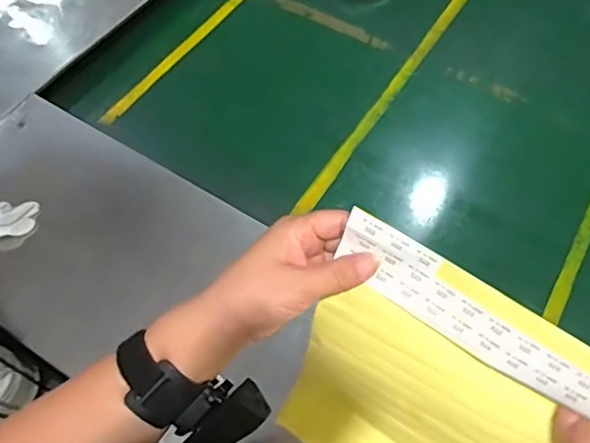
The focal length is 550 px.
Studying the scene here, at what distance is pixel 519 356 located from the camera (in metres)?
0.328

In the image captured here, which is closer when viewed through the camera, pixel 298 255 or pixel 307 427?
pixel 298 255

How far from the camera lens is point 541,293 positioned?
677 millimetres

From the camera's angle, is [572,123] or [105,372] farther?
[572,123]

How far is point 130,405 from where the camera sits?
35.8 centimetres

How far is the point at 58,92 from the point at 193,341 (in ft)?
2.266

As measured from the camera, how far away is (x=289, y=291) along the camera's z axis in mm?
344

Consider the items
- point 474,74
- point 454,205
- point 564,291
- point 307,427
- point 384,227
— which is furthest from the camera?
point 474,74

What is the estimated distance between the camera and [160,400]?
1.197 feet

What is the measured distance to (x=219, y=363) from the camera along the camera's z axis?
0.377 meters

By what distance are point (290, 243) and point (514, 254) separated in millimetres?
458

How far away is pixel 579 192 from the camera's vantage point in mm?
745

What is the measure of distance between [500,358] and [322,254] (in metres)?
0.135

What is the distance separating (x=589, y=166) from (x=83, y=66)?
805 millimetres

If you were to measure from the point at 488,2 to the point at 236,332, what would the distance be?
1051 millimetres

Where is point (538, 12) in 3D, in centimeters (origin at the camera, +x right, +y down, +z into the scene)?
(52.0, -44.6, 110.8)

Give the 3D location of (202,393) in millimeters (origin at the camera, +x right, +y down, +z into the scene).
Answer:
(-59, 113, 383)

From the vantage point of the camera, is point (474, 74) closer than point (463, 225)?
No

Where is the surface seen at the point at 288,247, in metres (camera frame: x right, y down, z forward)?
(-0.003, 0.016, 0.360)

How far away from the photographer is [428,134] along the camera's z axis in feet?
2.695

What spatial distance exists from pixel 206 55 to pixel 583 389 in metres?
0.787

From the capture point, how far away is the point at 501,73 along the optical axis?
889 mm

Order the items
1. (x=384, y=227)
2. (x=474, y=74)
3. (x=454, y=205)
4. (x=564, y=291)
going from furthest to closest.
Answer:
(x=474, y=74) → (x=454, y=205) → (x=564, y=291) → (x=384, y=227)
